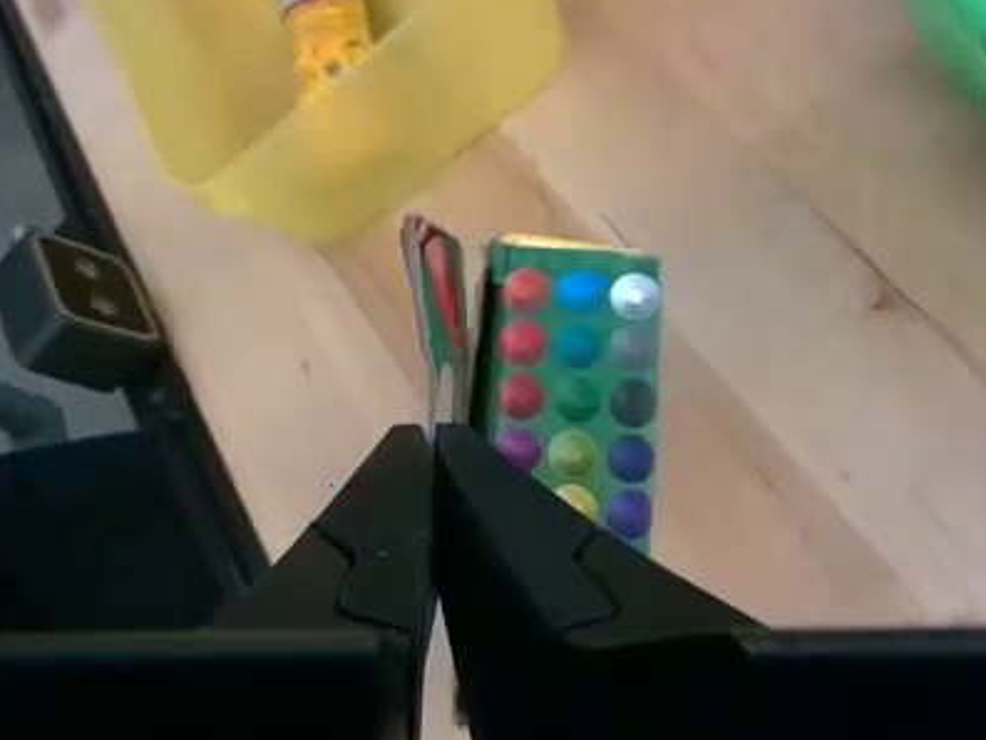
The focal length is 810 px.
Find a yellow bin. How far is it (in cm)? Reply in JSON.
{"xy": [299, 165], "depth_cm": 23.3}
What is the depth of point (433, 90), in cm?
23.3
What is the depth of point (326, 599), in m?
0.062
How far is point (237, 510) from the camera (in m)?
0.268
